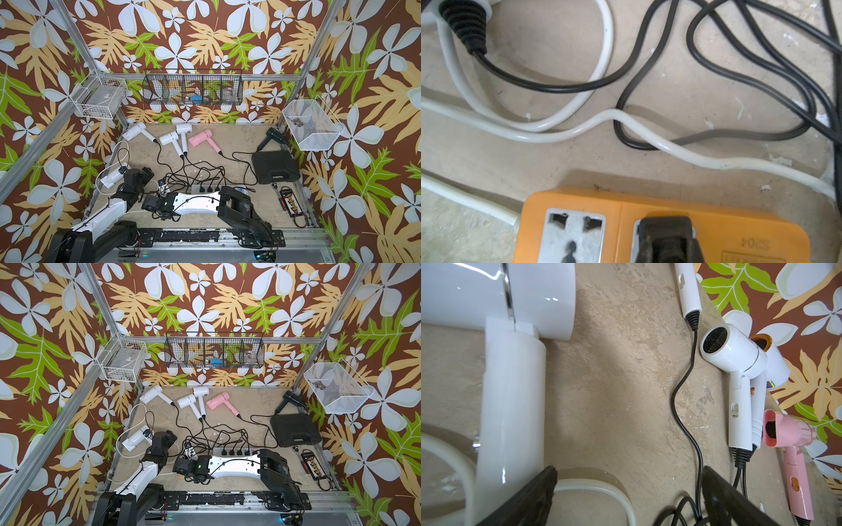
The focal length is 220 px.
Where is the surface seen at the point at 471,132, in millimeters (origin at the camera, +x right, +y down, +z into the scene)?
(-109, 1, 169)

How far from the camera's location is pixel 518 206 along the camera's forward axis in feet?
0.514

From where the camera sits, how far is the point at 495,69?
15.2 cm

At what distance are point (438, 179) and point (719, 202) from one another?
0.193 m

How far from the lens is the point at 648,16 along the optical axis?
0.160 meters

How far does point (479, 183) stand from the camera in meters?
0.163

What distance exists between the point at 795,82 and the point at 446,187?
250 millimetres

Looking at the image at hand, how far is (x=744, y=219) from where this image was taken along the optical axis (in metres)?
0.107

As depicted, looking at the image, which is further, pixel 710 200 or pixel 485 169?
pixel 485 169

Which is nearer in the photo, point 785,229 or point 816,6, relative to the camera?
point 785,229

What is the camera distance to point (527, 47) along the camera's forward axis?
0.173 meters

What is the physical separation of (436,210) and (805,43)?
282 mm

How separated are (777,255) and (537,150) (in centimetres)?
15.9

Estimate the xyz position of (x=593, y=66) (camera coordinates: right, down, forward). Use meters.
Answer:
(-0.026, -0.044, 0.163)

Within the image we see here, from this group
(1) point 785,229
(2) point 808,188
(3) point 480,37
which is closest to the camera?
(1) point 785,229

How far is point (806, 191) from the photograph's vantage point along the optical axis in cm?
13.0

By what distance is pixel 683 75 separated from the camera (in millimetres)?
153

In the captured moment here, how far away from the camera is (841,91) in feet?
0.429

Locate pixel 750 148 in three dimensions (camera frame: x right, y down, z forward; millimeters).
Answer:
(83, 11, 139)

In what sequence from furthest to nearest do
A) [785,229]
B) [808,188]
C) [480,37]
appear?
[480,37] → [808,188] → [785,229]

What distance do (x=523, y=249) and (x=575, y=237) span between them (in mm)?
27

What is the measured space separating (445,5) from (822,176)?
0.869 feet

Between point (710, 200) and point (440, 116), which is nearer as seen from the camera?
point (710, 200)
